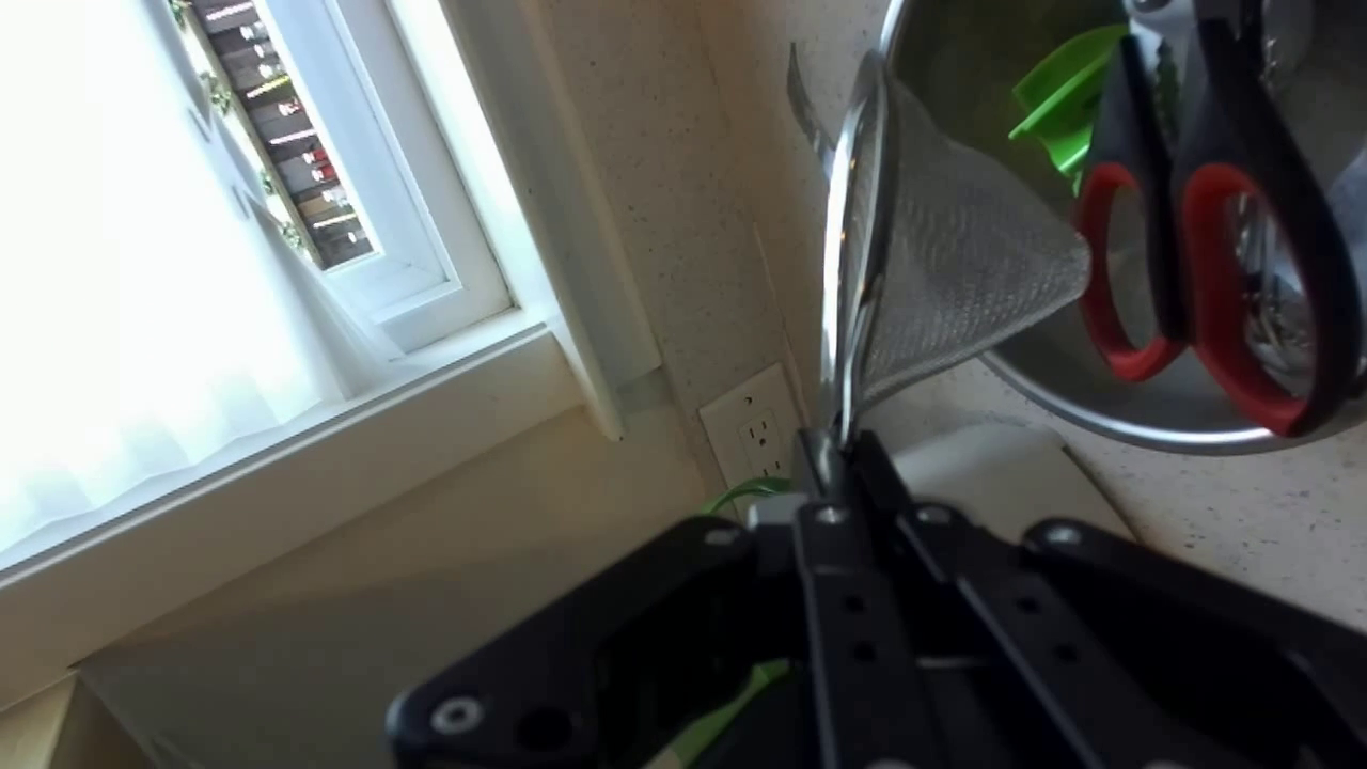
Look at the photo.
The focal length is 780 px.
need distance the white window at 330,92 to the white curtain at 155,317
19.1 cm
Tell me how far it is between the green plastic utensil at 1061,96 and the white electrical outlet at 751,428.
38.3 cm
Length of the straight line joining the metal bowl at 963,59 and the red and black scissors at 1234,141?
12.3 cm
